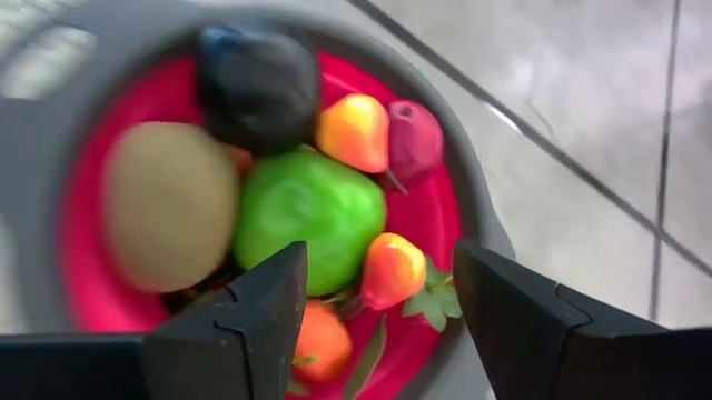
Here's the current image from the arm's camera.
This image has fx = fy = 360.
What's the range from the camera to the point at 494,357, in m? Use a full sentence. The z-distance from the camera to the point at 494,357 is 0.08 m.
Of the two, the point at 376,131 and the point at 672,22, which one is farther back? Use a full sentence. Comparing the point at 376,131 with the point at 672,22, the object at greater depth is the point at 672,22.
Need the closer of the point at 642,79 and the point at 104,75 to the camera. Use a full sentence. Of the two, the point at 642,79 and the point at 104,75, the one nearest the camera is the point at 104,75.
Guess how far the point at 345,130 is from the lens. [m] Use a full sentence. The depth at the point at 345,130 is 0.15 m.
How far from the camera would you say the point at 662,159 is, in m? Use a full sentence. The estimated depth of the point at 662,159 from the camera is 2.38 m.
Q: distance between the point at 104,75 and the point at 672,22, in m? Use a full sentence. The actual distance between the point at 104,75 and the point at 672,22 is close to 3.95 m.
